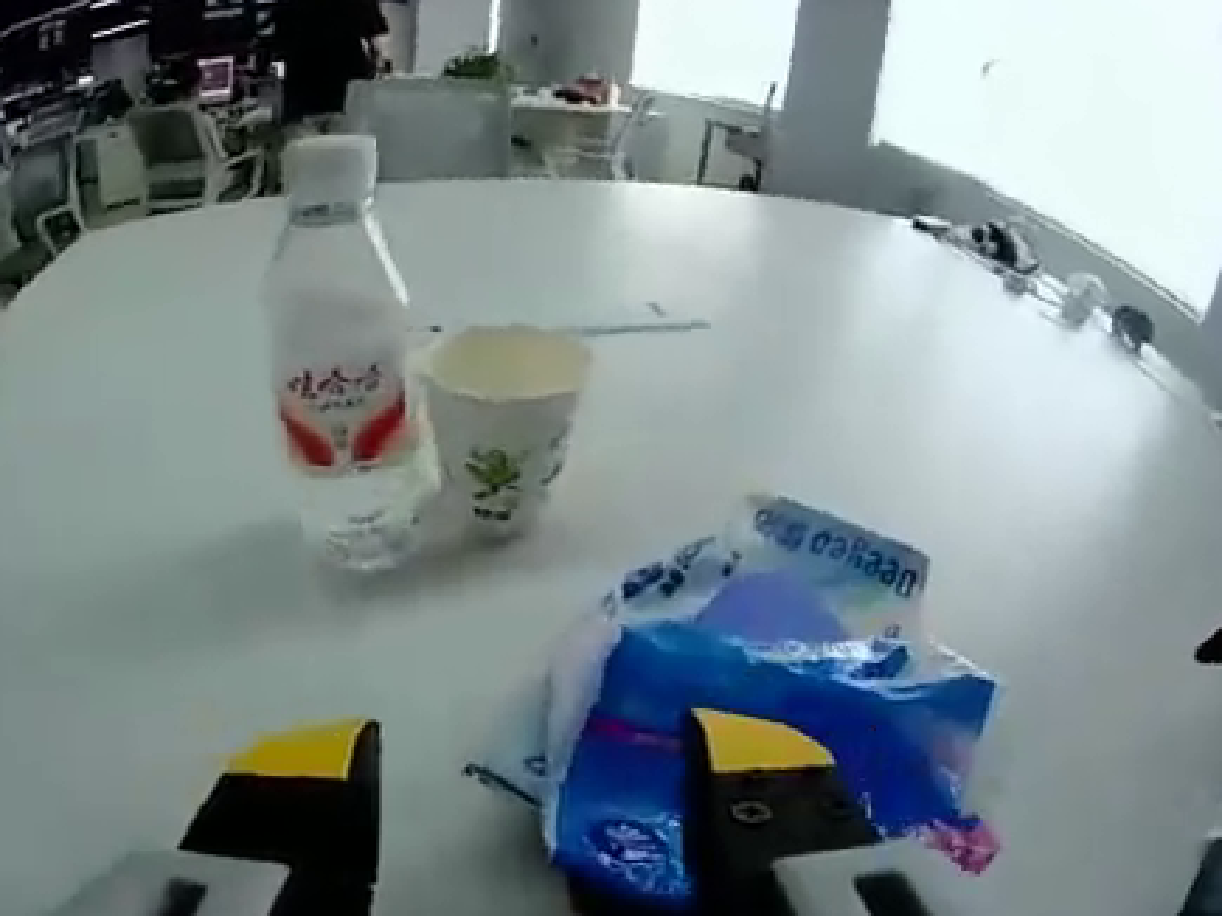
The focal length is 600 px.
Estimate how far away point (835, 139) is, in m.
2.32
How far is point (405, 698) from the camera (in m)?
0.21
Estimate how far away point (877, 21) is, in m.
1.81
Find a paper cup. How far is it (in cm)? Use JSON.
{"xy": [495, 445], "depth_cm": 23.9}
